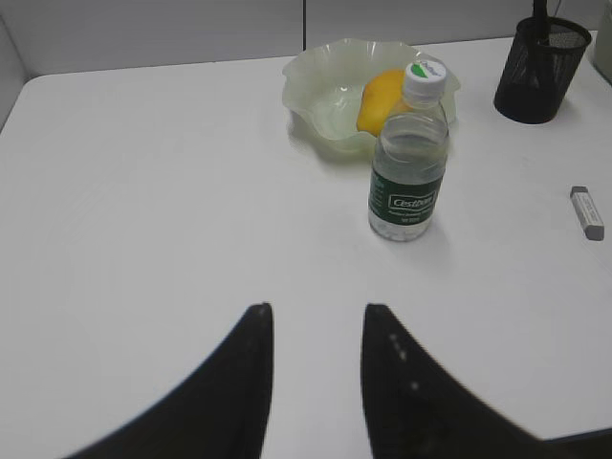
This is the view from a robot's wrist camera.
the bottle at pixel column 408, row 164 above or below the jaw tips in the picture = above
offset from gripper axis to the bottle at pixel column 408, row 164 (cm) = right by 8.0, then down by 2.6
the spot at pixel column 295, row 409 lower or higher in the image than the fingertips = lower
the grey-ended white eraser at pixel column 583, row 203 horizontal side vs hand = right
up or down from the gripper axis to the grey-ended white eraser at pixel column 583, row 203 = down
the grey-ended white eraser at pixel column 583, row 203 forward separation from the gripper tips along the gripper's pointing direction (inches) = 13.7
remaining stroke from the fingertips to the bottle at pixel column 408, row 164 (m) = 0.275
